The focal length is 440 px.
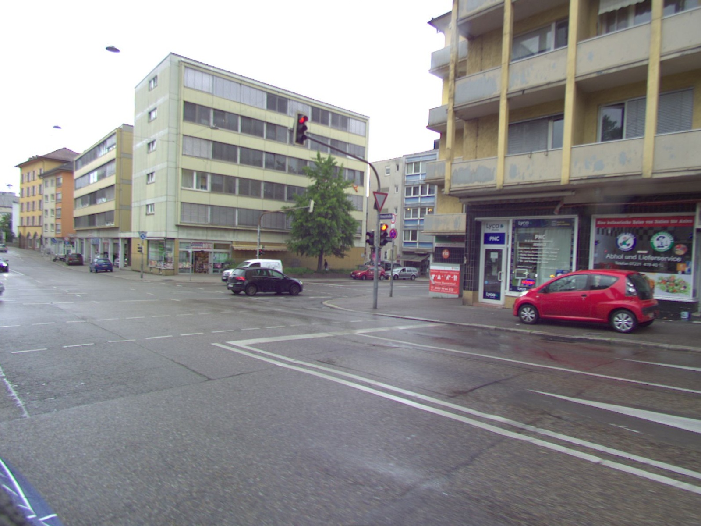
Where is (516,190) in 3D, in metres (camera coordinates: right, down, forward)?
(5.50, -2.32, 14.37)

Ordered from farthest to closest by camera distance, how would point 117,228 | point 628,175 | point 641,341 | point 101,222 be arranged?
point 101,222 → point 117,228 → point 628,175 → point 641,341

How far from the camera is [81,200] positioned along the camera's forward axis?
223ft

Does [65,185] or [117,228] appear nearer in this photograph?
[117,228]

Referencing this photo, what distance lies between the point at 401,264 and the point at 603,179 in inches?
1799

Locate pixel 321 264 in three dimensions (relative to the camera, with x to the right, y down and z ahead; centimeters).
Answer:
(-294, 12, 4540)

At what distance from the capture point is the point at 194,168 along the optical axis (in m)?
40.7

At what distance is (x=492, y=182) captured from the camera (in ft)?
47.2

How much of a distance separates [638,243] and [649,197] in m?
1.29

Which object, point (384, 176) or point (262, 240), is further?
point (384, 176)

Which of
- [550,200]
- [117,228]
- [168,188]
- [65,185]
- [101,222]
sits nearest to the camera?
[550,200]

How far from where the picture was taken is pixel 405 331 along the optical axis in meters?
10.6

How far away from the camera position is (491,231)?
1654 cm

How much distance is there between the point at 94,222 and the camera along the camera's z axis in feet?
201

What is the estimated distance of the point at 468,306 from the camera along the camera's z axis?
16688mm

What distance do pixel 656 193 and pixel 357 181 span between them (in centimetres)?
4337

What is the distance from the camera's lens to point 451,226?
906 inches

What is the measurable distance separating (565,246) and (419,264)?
40975mm

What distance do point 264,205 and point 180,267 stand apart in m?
10.3

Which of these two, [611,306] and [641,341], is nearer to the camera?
[641,341]

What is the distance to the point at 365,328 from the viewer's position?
11125 mm

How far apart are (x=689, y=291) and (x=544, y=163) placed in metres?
5.17

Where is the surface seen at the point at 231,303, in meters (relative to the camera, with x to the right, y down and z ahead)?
(-5.07, 1.65, 18.74)
